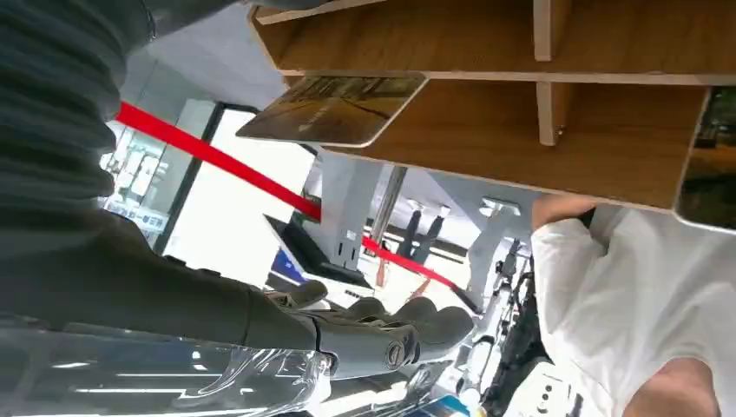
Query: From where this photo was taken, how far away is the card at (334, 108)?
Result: 12 centimetres.
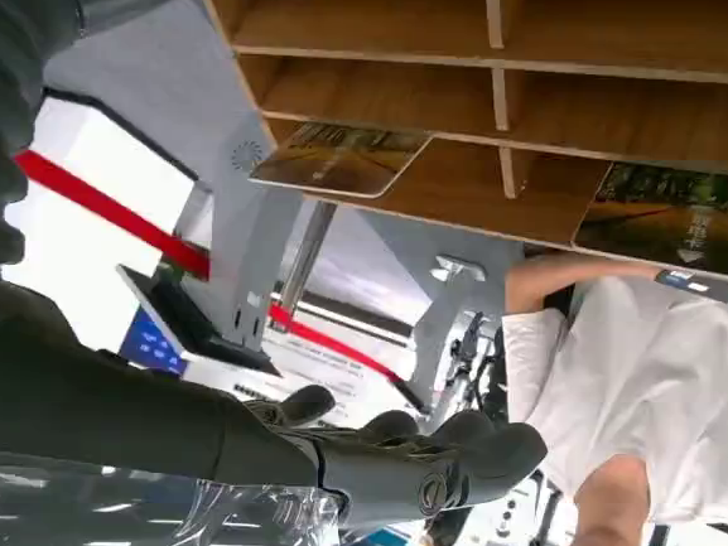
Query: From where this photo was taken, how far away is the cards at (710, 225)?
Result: 13 centimetres.
